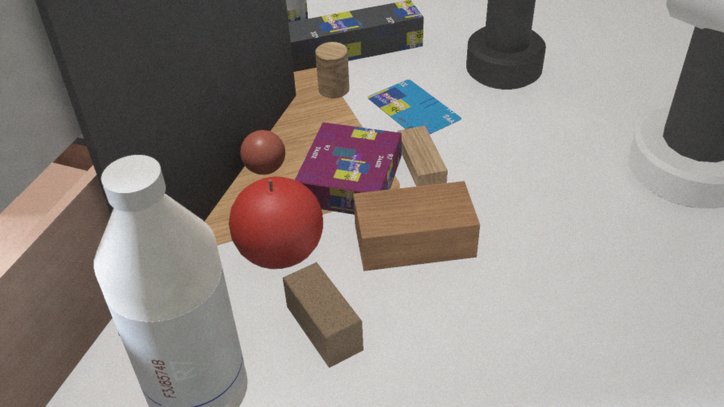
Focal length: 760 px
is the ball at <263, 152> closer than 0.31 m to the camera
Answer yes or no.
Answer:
No
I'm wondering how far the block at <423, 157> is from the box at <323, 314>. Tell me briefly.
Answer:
Approximately 0.206 m.
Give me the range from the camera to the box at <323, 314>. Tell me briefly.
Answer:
0.525 m or so.
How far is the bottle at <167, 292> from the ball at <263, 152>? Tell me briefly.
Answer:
Estimated: 0.267 m.
